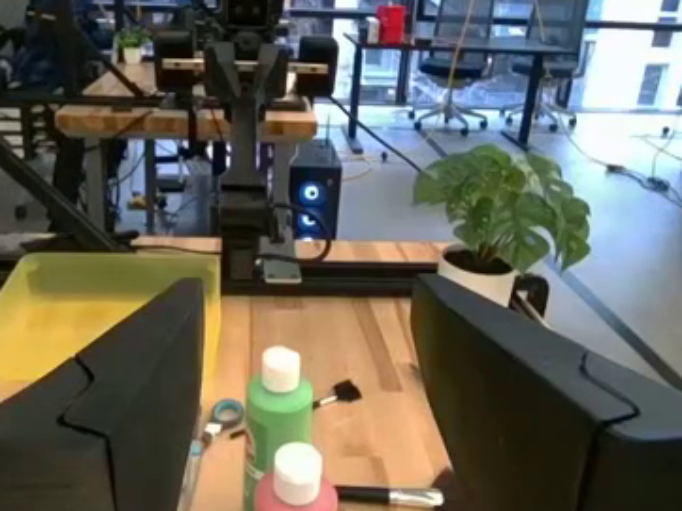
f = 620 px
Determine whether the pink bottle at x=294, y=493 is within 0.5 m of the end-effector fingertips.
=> yes
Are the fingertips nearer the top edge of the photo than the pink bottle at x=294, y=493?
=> yes
